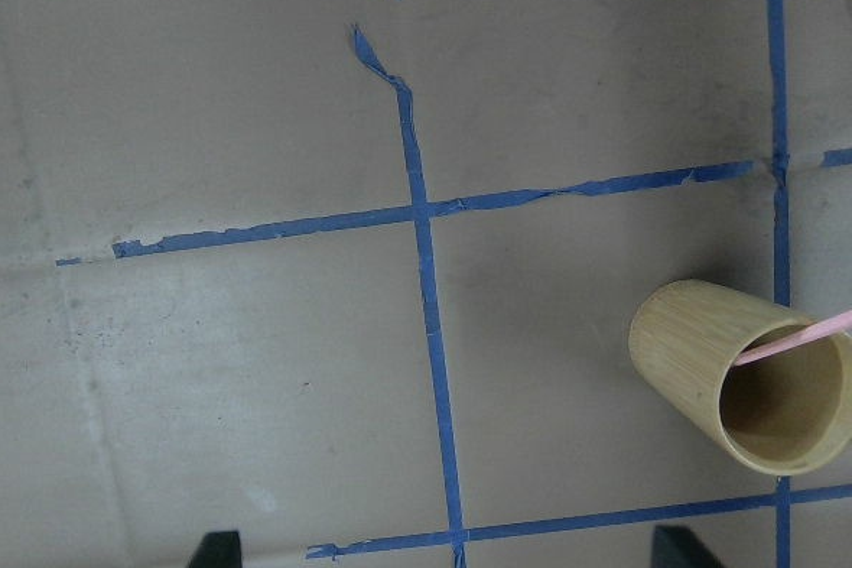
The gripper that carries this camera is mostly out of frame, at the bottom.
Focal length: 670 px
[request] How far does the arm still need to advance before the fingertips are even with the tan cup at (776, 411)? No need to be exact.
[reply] 0.23 m.
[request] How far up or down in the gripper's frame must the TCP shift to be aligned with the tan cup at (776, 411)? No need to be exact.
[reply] Down 0.03 m.
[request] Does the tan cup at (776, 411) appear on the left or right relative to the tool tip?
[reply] Right.
